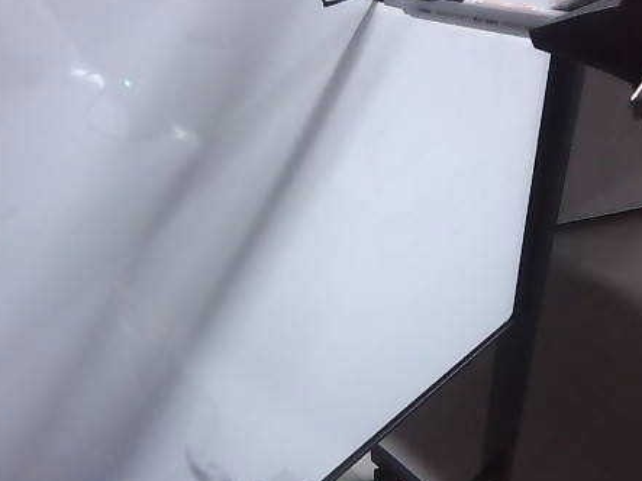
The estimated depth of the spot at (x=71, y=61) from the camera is 28.2 centimeters.
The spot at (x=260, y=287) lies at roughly 43.0 centimeters from the camera.
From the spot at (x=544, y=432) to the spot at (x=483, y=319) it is 82.6 centimeters.
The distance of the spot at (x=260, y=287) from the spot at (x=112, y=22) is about 19.8 centimeters.
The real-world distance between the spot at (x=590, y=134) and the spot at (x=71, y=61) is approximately 163.4 centimeters.
